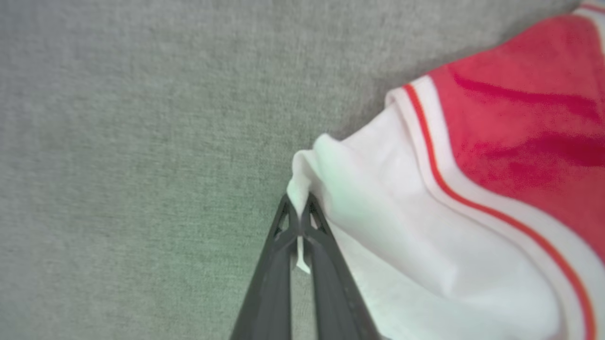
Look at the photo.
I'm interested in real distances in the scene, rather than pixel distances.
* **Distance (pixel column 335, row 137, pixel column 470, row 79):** 5 centimetres
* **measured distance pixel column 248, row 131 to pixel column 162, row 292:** 9 centimetres
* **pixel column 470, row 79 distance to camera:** 8 centimetres
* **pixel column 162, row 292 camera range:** 11 centimetres
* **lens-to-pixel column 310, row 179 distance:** 9 centimetres
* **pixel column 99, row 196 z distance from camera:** 10 centimetres
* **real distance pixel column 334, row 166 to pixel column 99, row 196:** 10 centimetres
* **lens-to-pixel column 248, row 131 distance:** 9 centimetres
